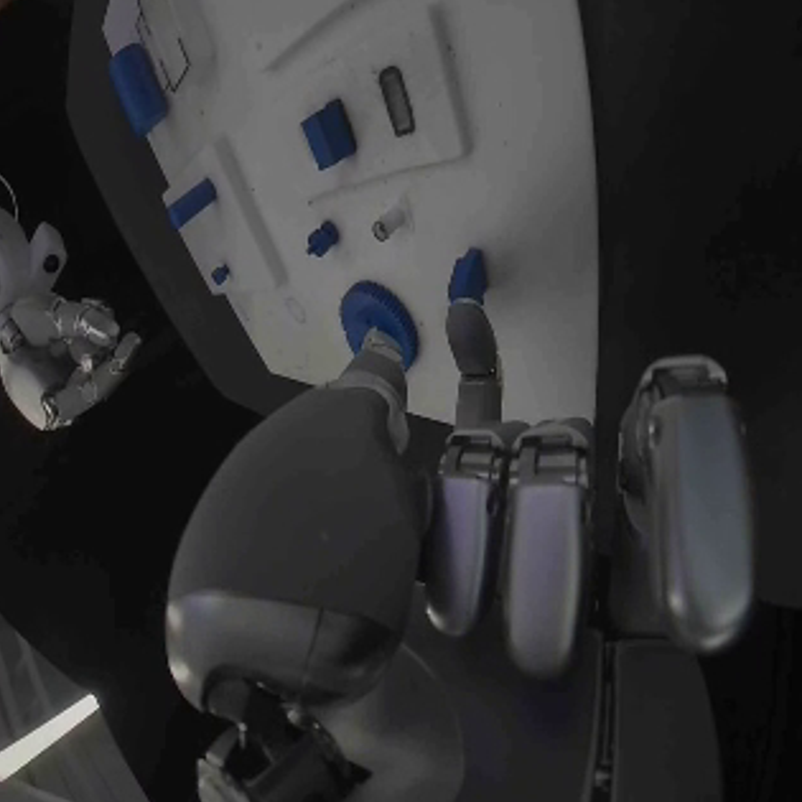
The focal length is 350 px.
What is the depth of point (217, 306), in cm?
41.2
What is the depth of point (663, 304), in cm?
13.1
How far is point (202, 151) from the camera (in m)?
0.206
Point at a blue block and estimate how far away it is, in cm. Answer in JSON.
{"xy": [332, 138], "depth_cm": 14.1}
